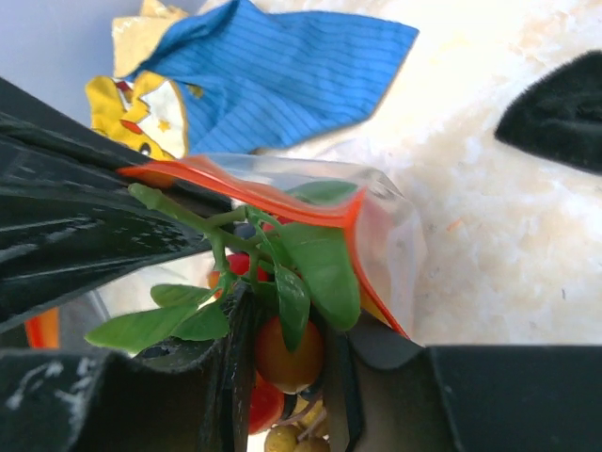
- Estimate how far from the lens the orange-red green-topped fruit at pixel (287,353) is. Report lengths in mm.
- Roughly 103 mm from the viewpoint.
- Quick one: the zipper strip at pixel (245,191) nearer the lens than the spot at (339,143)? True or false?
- true
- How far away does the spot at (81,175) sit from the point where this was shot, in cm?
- It's 8.2 cm away.
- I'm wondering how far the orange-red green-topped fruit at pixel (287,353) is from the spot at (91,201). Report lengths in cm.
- They're about 6.3 cm apart.
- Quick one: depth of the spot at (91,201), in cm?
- Close to 8.2 cm.
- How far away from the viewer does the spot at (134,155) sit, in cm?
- About 9.4 cm.
